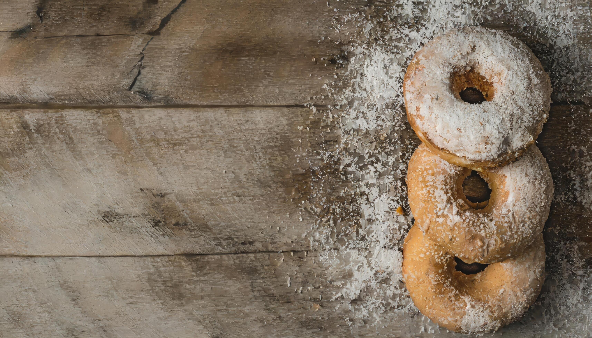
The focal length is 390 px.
The physical width of the sugared donut ring near 496,86 comes out to 81 millimeters.
The depth of the sugared donut ring near 496,86 is 221 millimeters.
